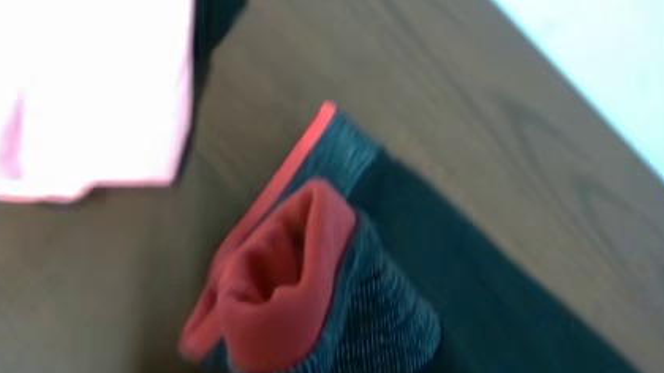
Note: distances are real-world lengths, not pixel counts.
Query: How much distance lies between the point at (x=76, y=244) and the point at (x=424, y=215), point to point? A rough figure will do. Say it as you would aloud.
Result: two hundred nineteen millimetres
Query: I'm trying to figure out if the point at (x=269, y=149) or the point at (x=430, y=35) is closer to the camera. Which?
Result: the point at (x=269, y=149)
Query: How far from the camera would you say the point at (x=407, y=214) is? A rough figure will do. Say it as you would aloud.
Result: three hundred forty-six millimetres
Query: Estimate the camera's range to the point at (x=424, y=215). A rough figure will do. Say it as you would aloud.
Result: three hundred fifty-three millimetres
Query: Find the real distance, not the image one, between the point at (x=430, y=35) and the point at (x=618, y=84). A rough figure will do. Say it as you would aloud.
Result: one hundred eighty-four millimetres
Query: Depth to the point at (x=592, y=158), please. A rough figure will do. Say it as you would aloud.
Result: four hundred seventy-six millimetres
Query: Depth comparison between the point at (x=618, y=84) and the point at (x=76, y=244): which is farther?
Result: the point at (x=618, y=84)
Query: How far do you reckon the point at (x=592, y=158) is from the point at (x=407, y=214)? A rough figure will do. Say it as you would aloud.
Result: two hundred twenty-four millimetres
